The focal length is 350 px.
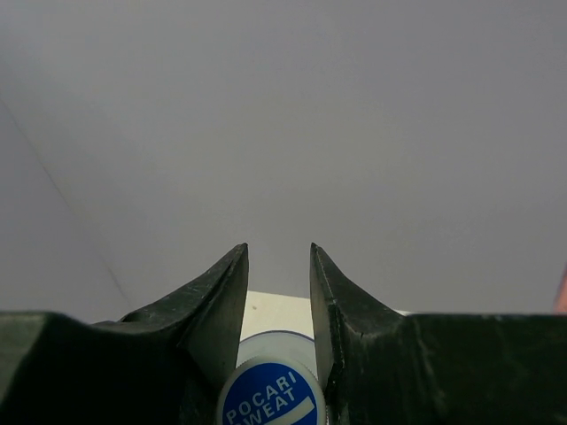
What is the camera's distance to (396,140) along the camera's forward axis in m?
0.384

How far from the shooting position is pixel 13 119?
0.568 metres

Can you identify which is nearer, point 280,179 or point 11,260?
point 280,179

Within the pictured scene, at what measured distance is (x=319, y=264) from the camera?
0.120 meters

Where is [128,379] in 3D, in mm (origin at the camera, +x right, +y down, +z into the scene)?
(-23, 24, 50)

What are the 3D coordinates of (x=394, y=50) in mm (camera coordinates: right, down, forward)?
(101, -155, 334)

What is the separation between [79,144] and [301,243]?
0.389m

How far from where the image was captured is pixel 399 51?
0.333m

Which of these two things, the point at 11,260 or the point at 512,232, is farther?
the point at 11,260

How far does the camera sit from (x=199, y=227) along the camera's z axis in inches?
22.35

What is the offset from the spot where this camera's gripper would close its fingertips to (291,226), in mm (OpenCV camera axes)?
(6, 4, 354)

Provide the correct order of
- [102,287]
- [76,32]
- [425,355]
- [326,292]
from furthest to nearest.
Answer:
[102,287], [76,32], [326,292], [425,355]

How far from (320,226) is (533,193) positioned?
252 millimetres

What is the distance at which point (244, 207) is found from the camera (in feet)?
1.683

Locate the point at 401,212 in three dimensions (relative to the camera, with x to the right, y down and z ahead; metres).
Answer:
(0.138, 0.002, 0.432)

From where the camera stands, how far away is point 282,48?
1.204 feet

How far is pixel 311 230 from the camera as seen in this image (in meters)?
0.496

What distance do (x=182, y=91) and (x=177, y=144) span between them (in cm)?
8.0

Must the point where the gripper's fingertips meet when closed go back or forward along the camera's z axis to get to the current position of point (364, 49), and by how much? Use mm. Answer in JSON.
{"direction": "forward", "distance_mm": 192}

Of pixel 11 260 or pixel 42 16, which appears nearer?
pixel 42 16

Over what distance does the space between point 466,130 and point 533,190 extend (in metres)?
0.100

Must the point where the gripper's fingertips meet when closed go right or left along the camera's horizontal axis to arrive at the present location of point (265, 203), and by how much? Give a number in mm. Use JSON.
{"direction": "left", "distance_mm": 30}

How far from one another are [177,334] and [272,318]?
12.50 inches

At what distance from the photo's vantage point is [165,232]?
60.4 centimetres

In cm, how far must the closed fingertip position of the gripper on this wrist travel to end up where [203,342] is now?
7.6

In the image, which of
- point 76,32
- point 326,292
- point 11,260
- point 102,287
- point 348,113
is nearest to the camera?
point 326,292

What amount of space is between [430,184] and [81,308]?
2.243 feet
